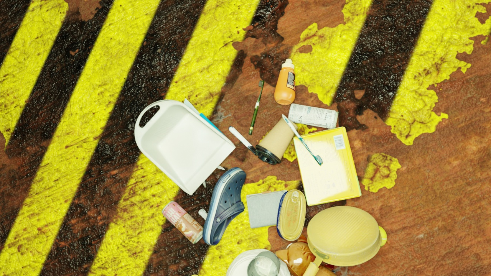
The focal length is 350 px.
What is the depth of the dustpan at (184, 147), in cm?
109.8
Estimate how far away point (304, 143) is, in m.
1.03
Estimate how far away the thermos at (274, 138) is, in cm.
108.7
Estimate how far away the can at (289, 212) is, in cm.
103.9
